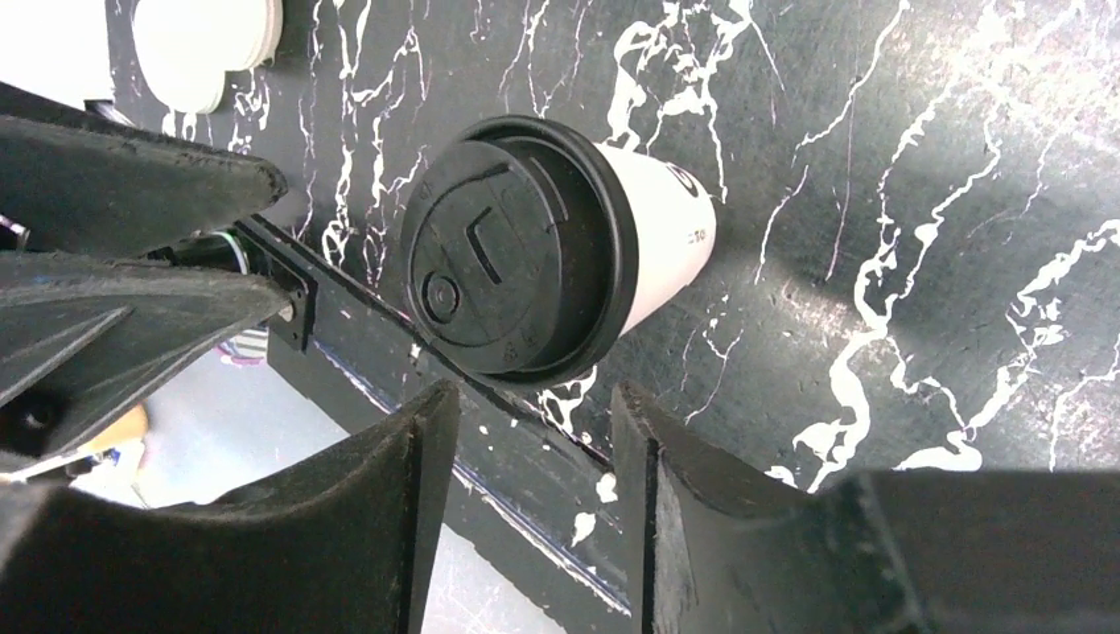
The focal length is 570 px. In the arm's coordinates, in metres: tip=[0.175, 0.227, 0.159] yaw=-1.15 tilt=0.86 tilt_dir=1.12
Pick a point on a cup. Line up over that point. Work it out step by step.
Cup: at (558, 225)
Spot straight below the gripper: (602, 356)
Error right in the picture ≈ -0.006 m
Error up in the picture ≈ 0.041 m
Picture right, in the arm's axes = (cos(yaw), sin(yaw)) = (cos(-1.15), sin(-1.15)) = (0.408, -0.913)
Picture up, in the arm's axes = (-sin(yaw), cos(yaw)) = (0.913, 0.408)
Move = error right × picture right + error up × picture up = -0.006 × (0.408, -0.913) + 0.041 × (0.913, 0.408) = (0.035, 0.022) m
Target = tip + move = (0.175, 0.227) + (0.035, 0.022) = (0.210, 0.249) m
Distance to move = √(0.035² + 0.022²) = 0.041 m
Already lined up (within 0.02 m)? 0.041 ≥ 0.02, so no
